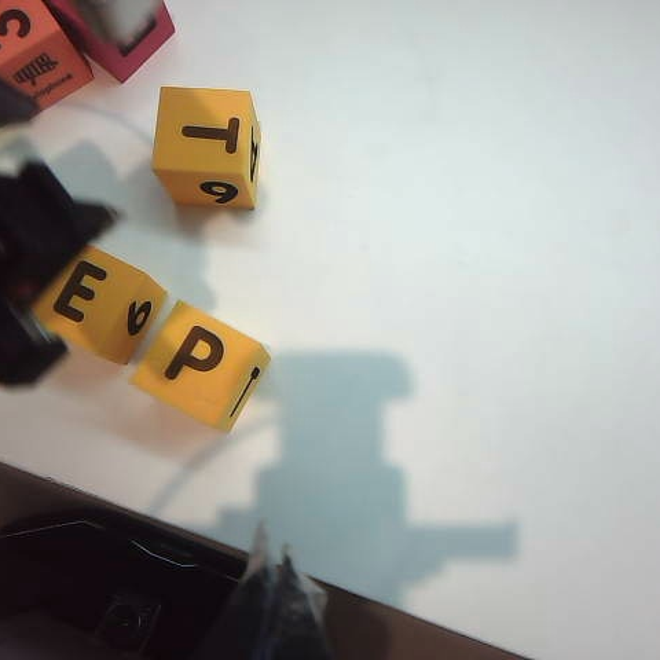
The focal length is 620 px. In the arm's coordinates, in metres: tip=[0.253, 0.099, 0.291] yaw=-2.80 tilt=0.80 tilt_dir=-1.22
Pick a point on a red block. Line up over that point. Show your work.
Red block: pixel (15, 40)
Where the gripper would land: (325, 508)
Offset right in the image ~ -0.180 m
Offset up in the image ~ 0.253 m
Image right, in the arm's axes = (cos(yaw), sin(yaw)) = (cos(-2.80), sin(-2.80)) = (-0.942, -0.335)
Image up, in the arm's axes = (-sin(yaw), cos(yaw)) = (0.335, -0.942)
Move = offset right * image right + offset up * image up = -0.180 * (-0.942, -0.335) + 0.253 * (0.335, -0.942) = (0.254, -0.178) m
Goal = tip + move = (0.253, 0.099) + (0.254, -0.178) = (0.507, -0.079) m
Length of the move = sqrt(0.254**2 + (-0.178)**2) = 0.310 m
Lined up already (within 0.02 m)? 0.310 >= 0.02, so no
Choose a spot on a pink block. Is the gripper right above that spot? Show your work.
Pink block: pixel (120, 61)
Where the gripper would land: (325, 508)
Offset right in the image ~ -0.133 m
Offset up in the image ~ 0.265 m
Image right, in the arm's axes = (cos(yaw), sin(yaw)) = (cos(-2.80), sin(-2.80)) = (-0.942, -0.335)
Image up, in the arm's axes = (-sin(yaw), cos(yaw)) = (0.335, -0.942)
Move = offset right * image right + offset up * image up = -0.133 * (-0.942, -0.335) + 0.265 * (0.335, -0.942) = (0.214, -0.205) m
Goal = tip + move = (0.253, 0.099) + (0.214, -0.205) = (0.467, -0.106) m
Length of the move = sqrt(0.214**2 + (-0.205)**2) = 0.296 m
Lined up (within 0.02 m)? 0.296 >= 0.02, so no
